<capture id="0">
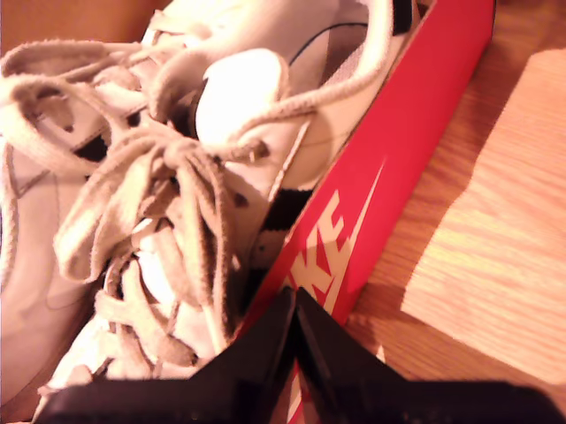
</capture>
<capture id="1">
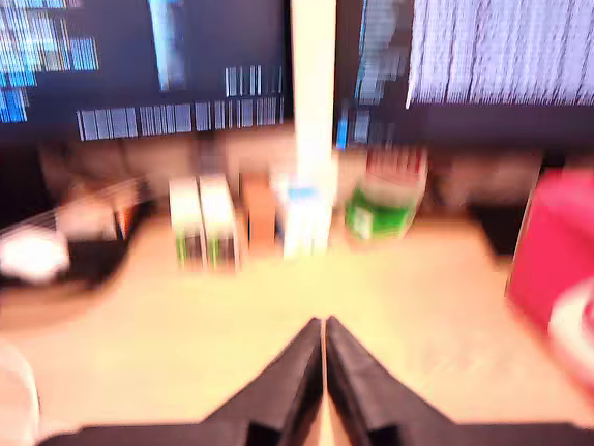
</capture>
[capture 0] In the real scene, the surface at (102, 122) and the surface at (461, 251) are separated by 6 in, point to point.
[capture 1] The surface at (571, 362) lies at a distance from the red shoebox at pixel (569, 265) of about 3 in.
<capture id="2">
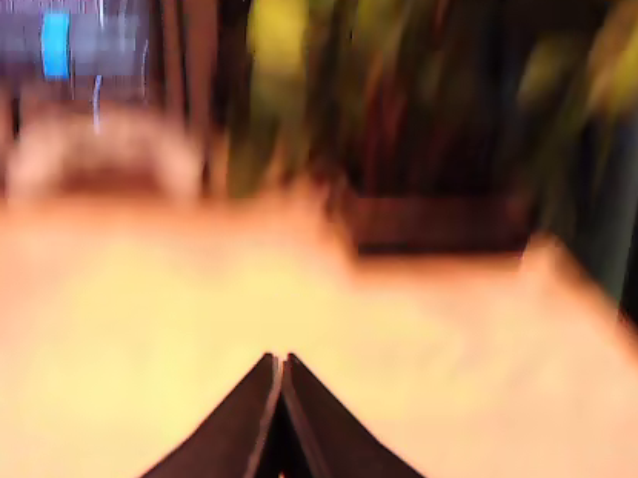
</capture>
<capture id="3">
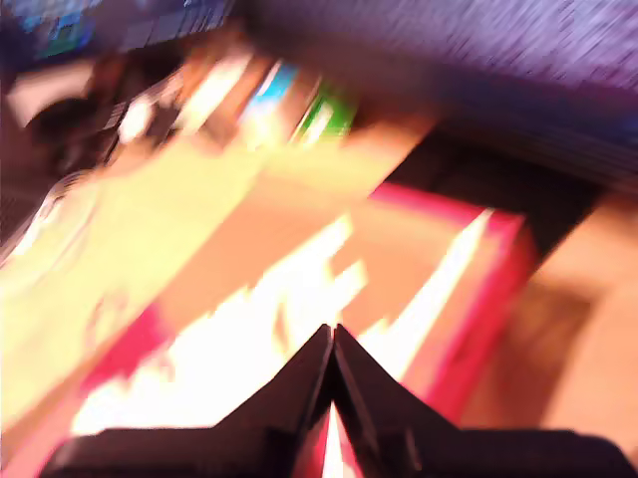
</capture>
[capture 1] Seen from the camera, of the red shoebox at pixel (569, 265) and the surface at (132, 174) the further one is the surface at (132, 174).
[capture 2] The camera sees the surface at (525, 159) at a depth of 19 in.
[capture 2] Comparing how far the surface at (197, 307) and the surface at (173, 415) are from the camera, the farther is the surface at (197, 307).
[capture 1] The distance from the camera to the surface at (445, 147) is 20 in.
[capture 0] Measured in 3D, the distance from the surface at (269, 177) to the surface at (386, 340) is 4 in.
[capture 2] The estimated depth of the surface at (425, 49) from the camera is 17 in.
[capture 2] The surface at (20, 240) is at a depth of 20 in.
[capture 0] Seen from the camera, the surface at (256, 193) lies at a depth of 5 in.
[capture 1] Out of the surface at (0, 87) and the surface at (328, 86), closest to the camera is the surface at (0, 87).
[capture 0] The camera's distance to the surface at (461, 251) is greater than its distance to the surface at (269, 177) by 3 in.
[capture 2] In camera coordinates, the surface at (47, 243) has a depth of 20 in.
